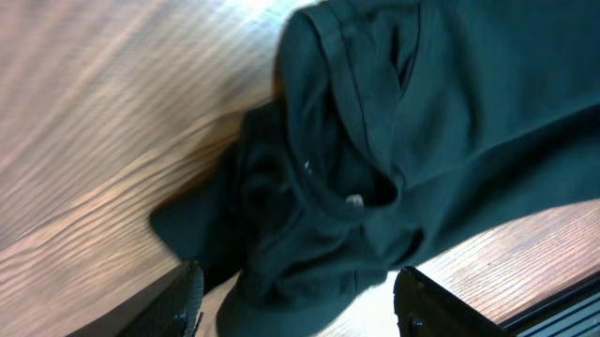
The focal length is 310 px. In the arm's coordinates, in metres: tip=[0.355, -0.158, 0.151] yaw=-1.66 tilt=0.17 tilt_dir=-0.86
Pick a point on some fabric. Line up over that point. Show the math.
Fabric: pixel (434, 121)
Spot straight below the gripper: (280, 171)
Offset right in the picture ≈ 0.096 m
Offset up in the picture ≈ 0.031 m
Picture right, in the arm's axes = (cos(yaw), sin(yaw)) = (cos(-1.66), sin(-1.66)) = (-0.089, -0.996)
Picture up, in the arm's axes = (-sin(yaw), cos(yaw)) = (0.996, -0.089)
Move = offset right × picture right + offset up × picture up = 0.096 × (-0.089, -0.996) + 0.031 × (0.996, -0.089) = (0.022, -0.098) m
Goal = tip + move = (0.355, -0.158) + (0.022, -0.098) = (0.377, -0.256) m
Length of the move = √(0.022² + (-0.098)²) = 0.100 m
Already lined up (within 0.02 m)? 0.100 ≥ 0.02, so no
